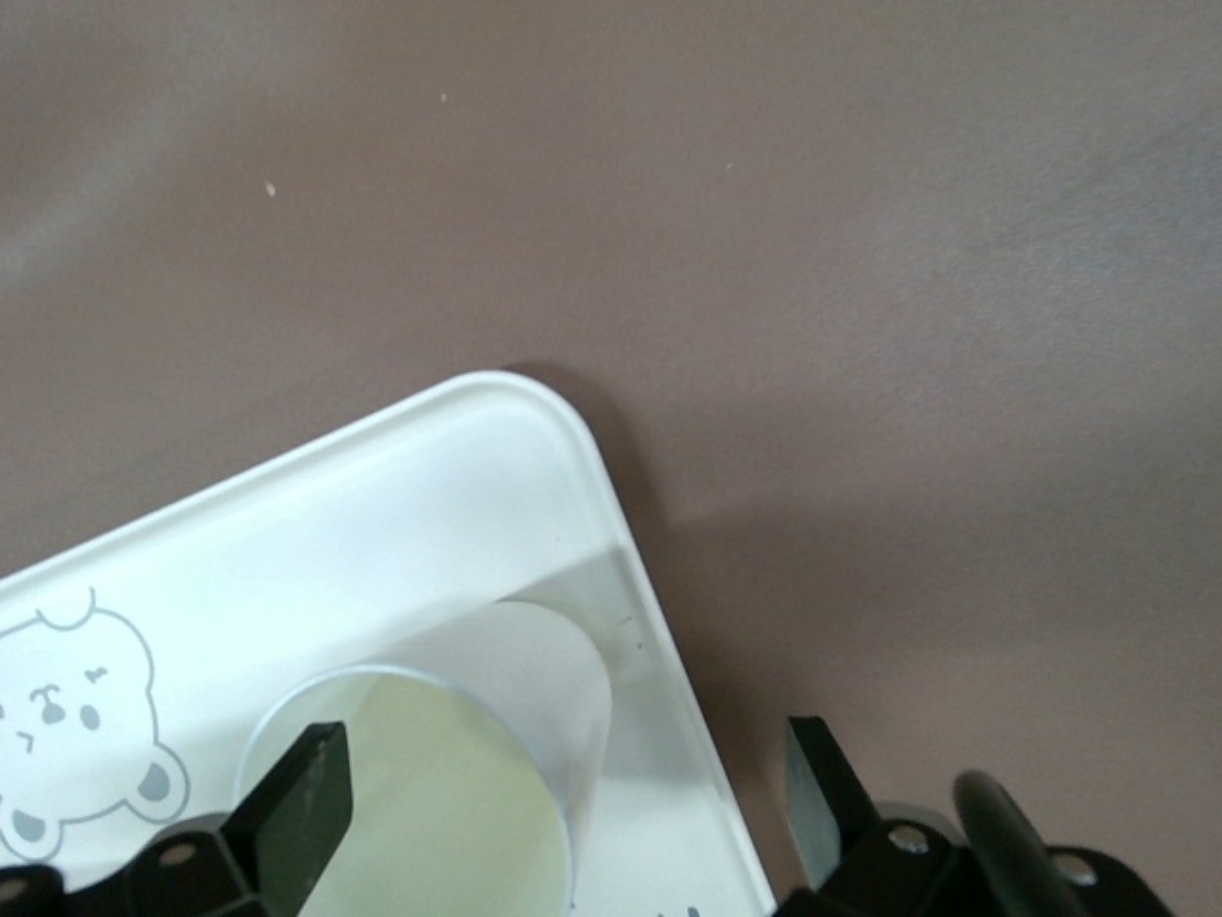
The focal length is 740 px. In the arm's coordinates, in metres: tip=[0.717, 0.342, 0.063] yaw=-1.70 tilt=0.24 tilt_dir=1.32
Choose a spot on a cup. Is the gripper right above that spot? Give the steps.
Cup: pixel (430, 803)
Where the gripper would land: (567, 730)
Gap right in the image ≈ -0.041 m
Gap up in the image ≈ -0.029 m
Image right, in the arm's axes = (cos(yaw), sin(yaw)) = (cos(-1.70), sin(-1.70)) = (-0.129, -0.992)
Image up, in the arm's axes = (-sin(yaw), cos(yaw)) = (0.992, -0.129)
Move = gap right × image right + gap up × image up = -0.041 × (-0.129, -0.992) + (-0.029) × (0.992, -0.129) = (-0.023, 0.044) m
Target = tip + move = (0.717, 0.342) + (-0.023, 0.044) = (0.694, 0.386) m
Distance to move = √((-0.023)² + 0.044²) = 0.050 m
Lined up (within 0.02 m)? 0.050 ≥ 0.02, so no
